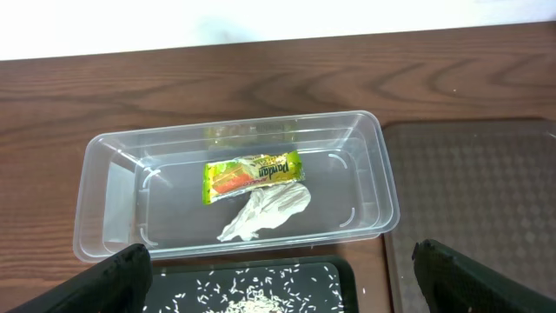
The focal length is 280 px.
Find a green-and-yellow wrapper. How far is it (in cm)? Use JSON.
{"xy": [241, 174], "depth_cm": 37.2}
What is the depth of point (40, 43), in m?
0.440
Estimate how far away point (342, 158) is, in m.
0.401
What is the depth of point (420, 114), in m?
0.428
